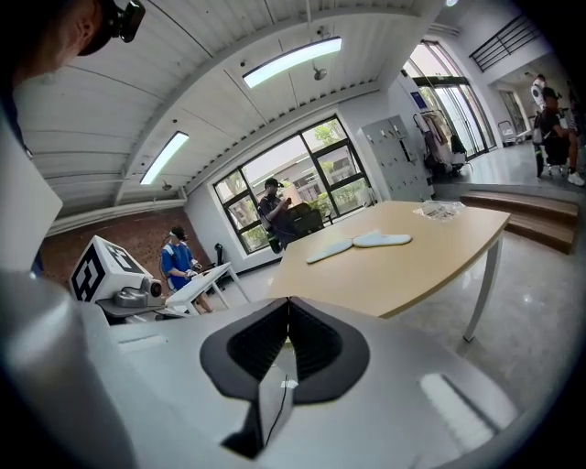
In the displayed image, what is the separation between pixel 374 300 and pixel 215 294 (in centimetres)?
347.8

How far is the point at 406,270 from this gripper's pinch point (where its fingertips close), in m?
0.41

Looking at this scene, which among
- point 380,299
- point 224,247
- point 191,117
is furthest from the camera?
point 224,247

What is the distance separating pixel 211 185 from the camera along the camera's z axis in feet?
10.60

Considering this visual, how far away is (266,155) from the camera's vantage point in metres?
3.01

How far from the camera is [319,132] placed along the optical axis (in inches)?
105.56

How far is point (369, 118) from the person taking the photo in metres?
2.14

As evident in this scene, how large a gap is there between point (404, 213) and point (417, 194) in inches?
86.27

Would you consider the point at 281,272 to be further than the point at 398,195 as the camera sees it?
No

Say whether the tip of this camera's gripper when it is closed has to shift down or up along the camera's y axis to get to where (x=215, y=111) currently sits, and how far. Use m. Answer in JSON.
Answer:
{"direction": "up", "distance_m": 1.787}

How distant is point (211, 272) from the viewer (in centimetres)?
159.9

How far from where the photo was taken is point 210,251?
11.676ft

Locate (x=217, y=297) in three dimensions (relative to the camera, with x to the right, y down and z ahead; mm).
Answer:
(-1605, 1483, 2643)

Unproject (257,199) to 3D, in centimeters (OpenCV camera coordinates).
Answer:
(-80.7, -74.5, 328.3)

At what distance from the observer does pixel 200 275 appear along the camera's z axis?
1.57 m

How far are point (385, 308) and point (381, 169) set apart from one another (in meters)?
2.53

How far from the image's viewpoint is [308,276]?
57.1cm

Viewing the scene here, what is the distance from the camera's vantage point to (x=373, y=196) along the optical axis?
2561 mm

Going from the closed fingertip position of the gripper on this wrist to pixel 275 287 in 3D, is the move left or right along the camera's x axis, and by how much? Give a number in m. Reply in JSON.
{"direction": "left", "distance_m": 0.065}

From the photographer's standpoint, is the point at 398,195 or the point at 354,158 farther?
the point at 354,158

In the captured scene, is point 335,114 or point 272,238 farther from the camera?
point 335,114

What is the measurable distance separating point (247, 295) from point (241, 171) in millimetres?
2770

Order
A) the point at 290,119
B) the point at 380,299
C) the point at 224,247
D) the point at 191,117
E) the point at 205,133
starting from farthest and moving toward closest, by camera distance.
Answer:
the point at 224,247 → the point at 290,119 → the point at 205,133 → the point at 191,117 → the point at 380,299

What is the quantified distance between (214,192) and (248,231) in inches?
53.55

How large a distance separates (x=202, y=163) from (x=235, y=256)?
7.861ft

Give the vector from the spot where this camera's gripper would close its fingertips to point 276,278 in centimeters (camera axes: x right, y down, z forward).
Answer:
(-6.9, 19.8, 58.5)

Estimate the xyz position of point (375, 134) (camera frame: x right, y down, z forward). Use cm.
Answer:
(147.1, -165.1, 188.1)
